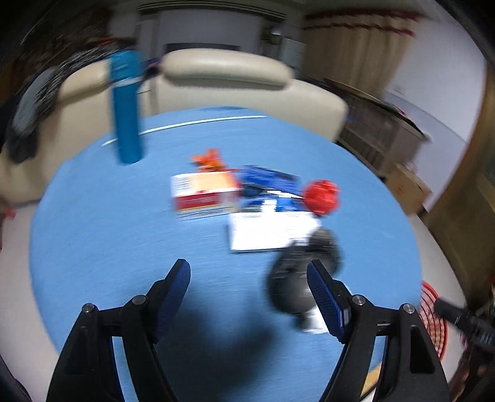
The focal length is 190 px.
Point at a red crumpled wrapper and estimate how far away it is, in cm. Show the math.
Pixel: (321, 193)
Endpoints: (316, 180), (327, 214)
Apparent size = sqrt((327 - 316)^2 + (214 - 180)^2) = 36 px
Actual size: about 5.8 cm
Distance = focal length * actual size / apparent size = 190 * 5.8 / 36 = 30.6 cm
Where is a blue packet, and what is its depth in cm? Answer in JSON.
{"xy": [269, 181], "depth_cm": 29.4}
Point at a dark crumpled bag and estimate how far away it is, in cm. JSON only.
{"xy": [294, 278], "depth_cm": 18.0}
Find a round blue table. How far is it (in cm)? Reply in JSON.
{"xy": [108, 232], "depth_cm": 21.8}
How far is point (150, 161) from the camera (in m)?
0.353
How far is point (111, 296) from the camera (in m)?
0.160
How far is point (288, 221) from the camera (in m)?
0.248
